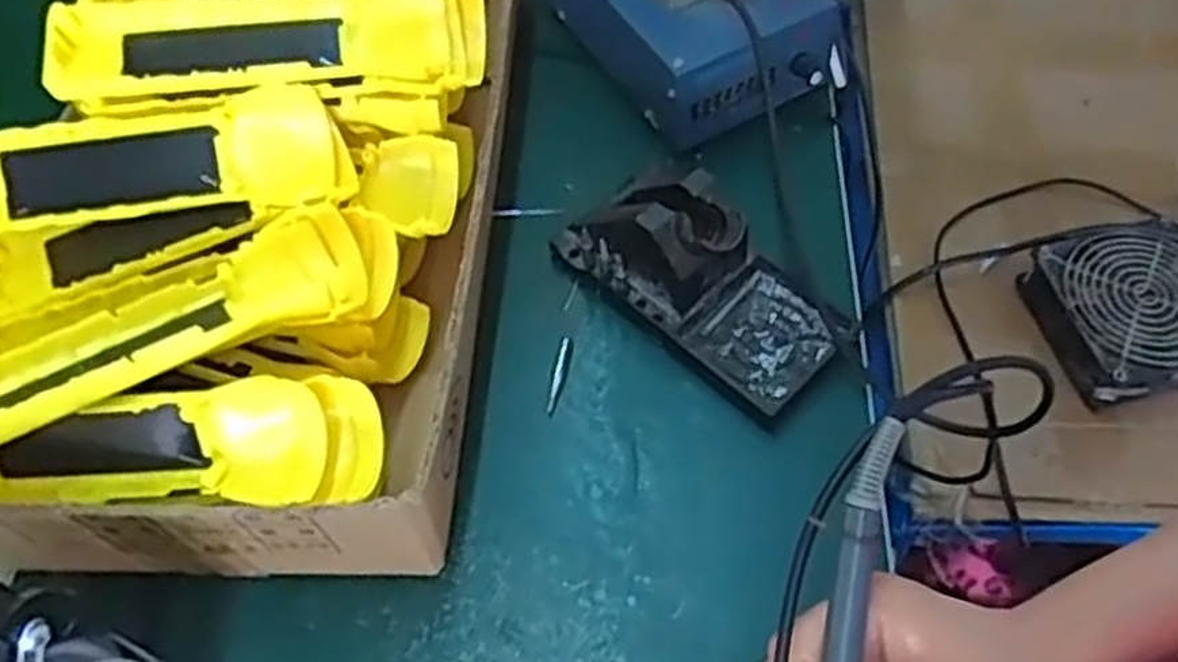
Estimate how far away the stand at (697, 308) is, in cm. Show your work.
Edges: (610, 201), (824, 368)
Physical size ≈ 13.8 cm
Apparent size = √((824 − 610)² + (368 − 201)²) = 271 px
Focal length ≈ 1010 px
Depth = focal length × physical size ÷ apparent size = 1010 × 13.8 ÷ 271 = 51.4 cm
